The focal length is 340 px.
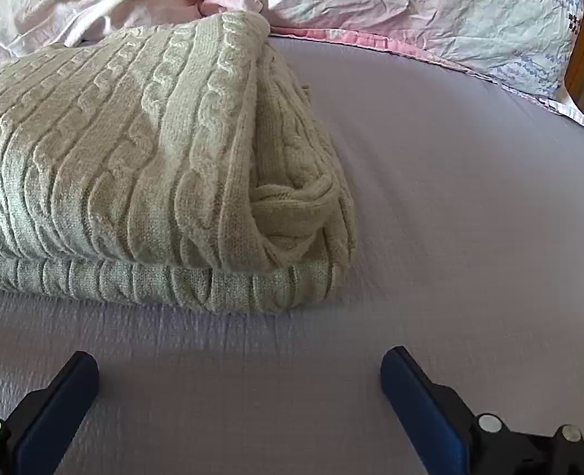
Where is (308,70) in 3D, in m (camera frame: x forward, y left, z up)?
(0.242, -0.016, 0.129)

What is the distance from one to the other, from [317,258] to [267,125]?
1.85 inches

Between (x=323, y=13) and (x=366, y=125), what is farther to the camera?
(x=323, y=13)

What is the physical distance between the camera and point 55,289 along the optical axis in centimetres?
10.4

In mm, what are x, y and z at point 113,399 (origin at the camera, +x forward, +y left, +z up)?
(91, 57, -54)

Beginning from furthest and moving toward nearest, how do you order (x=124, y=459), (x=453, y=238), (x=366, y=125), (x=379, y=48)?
(x=379, y=48)
(x=366, y=125)
(x=453, y=238)
(x=124, y=459)

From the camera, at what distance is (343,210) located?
11.4cm

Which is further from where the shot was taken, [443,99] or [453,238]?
[443,99]

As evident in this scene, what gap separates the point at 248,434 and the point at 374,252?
3.42 inches

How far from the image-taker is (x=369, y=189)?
164 mm

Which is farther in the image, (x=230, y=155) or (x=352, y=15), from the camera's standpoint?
(x=352, y=15)

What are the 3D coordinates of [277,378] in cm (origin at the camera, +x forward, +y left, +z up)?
(10.5, 0.4, -4.6)

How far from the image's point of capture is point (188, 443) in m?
0.088

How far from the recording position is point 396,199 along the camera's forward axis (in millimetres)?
161

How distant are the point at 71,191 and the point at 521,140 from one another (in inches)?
12.40

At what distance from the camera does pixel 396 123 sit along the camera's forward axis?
0.681 feet

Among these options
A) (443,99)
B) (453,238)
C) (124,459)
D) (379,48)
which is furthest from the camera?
(379,48)

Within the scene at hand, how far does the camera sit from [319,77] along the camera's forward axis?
237mm

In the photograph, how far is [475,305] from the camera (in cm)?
12.9

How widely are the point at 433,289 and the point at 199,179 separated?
0.334 ft

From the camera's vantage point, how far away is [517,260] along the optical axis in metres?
0.151

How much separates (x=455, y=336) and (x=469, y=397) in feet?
0.082

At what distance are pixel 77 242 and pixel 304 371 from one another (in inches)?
3.27
